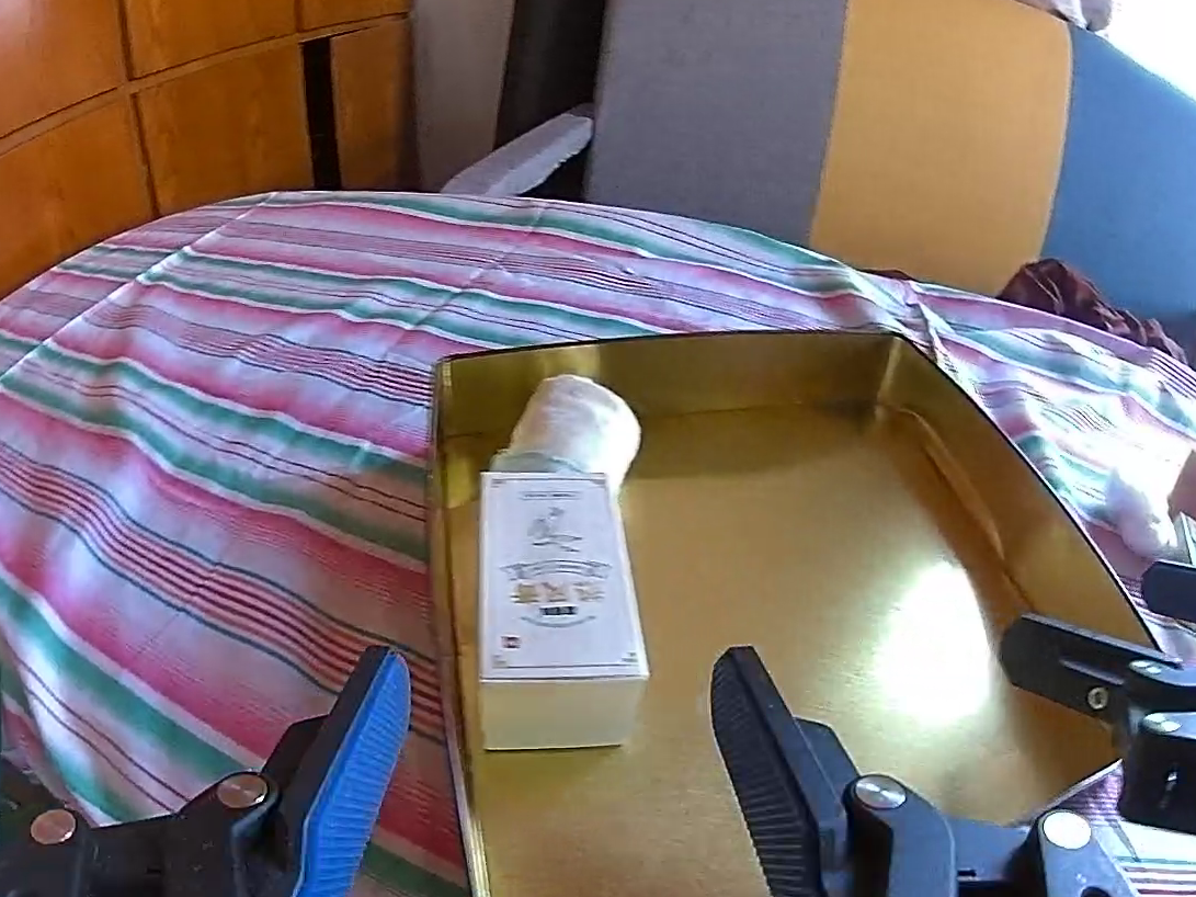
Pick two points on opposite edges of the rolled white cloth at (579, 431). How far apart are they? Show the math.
Real span ≈ 5.8 cm
Opposite edges: (517, 420), (640, 442)
Span in pixels = √((640 - 517)² + (442 - 420)²) = 125 px
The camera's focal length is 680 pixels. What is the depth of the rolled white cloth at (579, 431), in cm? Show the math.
Distance = focal length · real span / span in pixels = 680 · 5.8 / 125 = 31.6 cm
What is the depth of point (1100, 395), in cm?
41.2
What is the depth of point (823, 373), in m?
0.373
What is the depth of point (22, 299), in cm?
52.5
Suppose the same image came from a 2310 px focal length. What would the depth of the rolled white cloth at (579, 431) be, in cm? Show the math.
Distance = focal length · real span / span in pixels = 2310 · 5.8 / 125 = 107.2 cm
